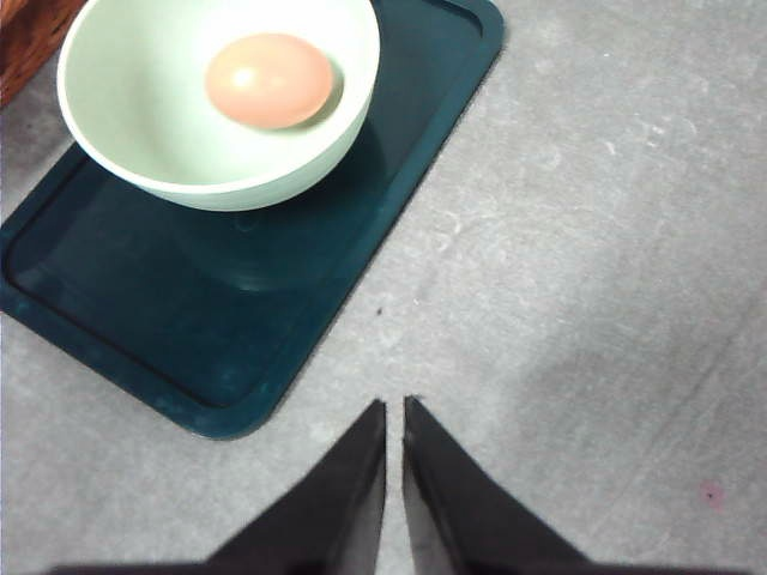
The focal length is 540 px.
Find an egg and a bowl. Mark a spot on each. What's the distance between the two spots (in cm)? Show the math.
Egg: at (270, 80), depth ~ 24.5 cm
Bowl: at (137, 108), depth ~ 26.0 cm
Offset in the image plane ~ 6.7 cm
Depth offset = 26.0 - 24.5 = 1.5 cm
Straight-line distance = sqrt(offset in the image plane**2 + depth offset**2) = sqrt(6.7**2 + 1.5**2) = 6.9 cm
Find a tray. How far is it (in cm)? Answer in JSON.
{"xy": [195, 308], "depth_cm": 25.2}
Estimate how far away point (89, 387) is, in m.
0.244
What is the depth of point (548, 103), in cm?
28.7
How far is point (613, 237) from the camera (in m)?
0.262
